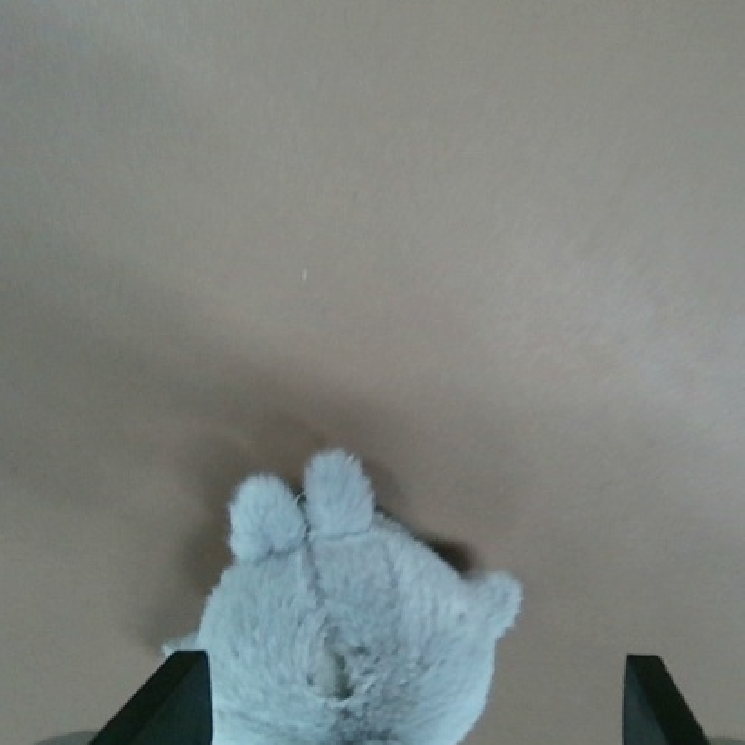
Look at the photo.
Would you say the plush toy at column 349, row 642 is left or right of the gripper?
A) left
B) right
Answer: A
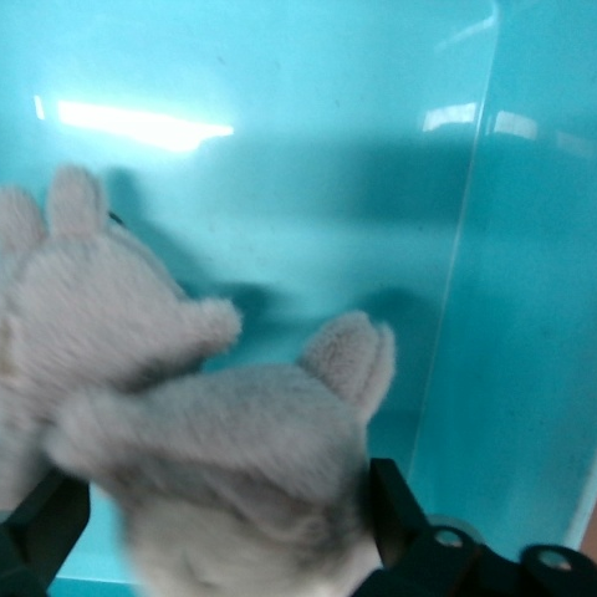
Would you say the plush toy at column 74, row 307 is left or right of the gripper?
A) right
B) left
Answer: B
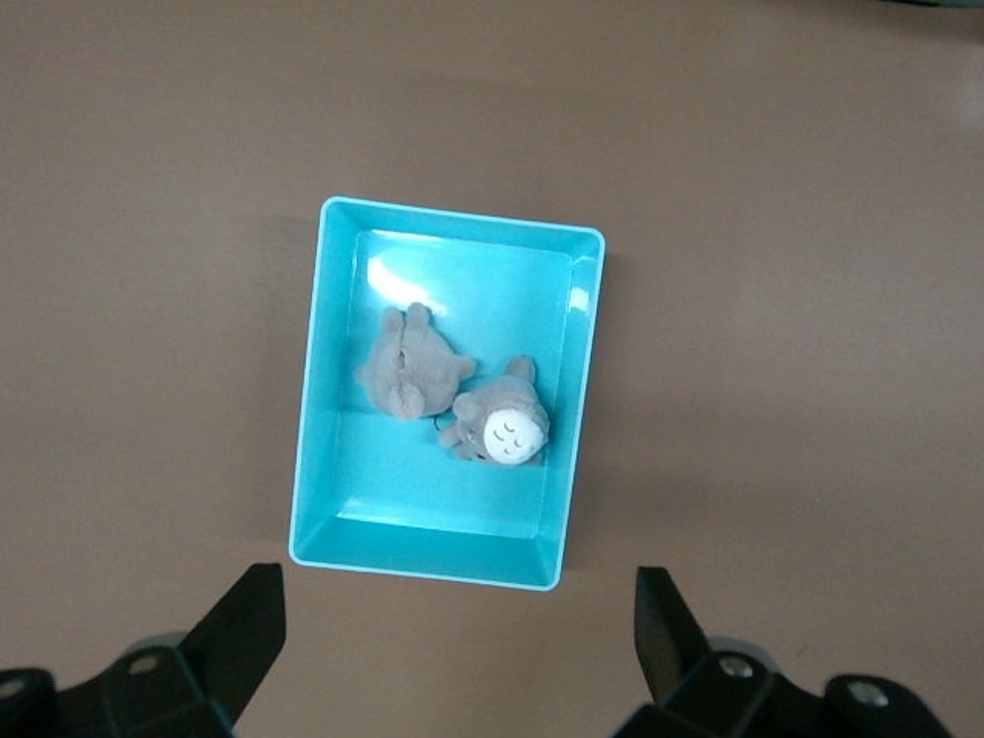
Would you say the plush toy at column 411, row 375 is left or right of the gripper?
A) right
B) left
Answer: B
